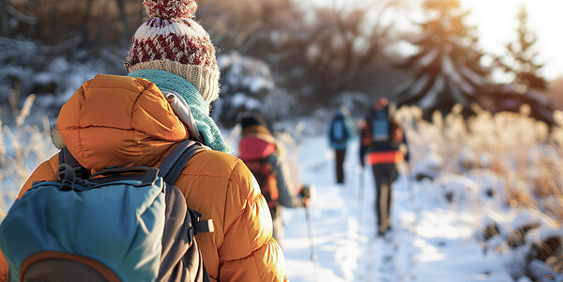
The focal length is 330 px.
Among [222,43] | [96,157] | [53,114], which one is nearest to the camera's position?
[96,157]

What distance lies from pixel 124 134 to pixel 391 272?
3.73 meters

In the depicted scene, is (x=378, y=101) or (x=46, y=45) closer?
(x=378, y=101)

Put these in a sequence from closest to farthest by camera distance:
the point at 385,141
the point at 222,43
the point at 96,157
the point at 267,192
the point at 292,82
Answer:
the point at 96,157, the point at 267,192, the point at 385,141, the point at 222,43, the point at 292,82

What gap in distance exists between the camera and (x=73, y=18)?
11148 mm

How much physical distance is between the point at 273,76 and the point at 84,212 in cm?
1921

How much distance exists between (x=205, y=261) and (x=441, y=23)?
18.4m

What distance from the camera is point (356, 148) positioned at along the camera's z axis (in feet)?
50.8

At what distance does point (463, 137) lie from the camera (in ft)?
27.7

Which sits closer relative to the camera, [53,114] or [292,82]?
[53,114]

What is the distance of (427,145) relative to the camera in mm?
9211

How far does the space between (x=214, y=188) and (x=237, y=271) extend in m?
0.29

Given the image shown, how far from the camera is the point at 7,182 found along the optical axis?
17.9 feet

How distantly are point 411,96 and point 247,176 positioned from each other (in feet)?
55.9

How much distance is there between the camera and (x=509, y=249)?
3893 mm

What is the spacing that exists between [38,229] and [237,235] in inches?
20.1

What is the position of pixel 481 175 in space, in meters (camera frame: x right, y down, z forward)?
(3.92, 0.67, 6.51)

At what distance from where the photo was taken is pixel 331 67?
977 inches

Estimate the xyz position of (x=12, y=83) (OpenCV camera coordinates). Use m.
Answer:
(-7.46, -1.60, 9.22)

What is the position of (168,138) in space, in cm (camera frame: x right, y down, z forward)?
(-34, -1, 101)

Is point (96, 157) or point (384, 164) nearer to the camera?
point (96, 157)

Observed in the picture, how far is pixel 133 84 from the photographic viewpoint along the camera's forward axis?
0.96m

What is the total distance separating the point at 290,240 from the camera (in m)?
4.59
